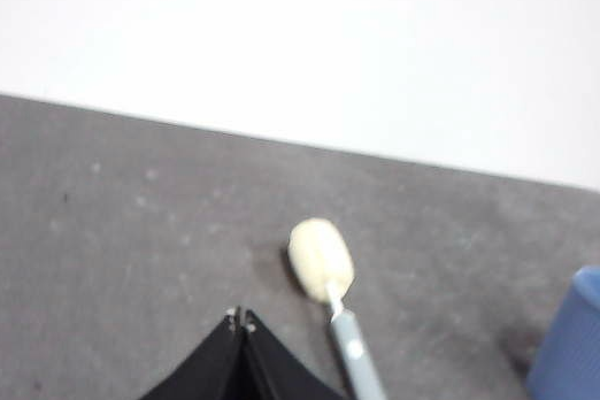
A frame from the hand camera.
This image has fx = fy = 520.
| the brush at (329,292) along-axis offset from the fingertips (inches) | 12.3 |
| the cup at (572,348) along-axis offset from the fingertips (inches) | 9.7 |
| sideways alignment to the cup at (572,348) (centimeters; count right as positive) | 26.0 |
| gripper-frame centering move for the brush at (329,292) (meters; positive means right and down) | [0.078, 0.152] |
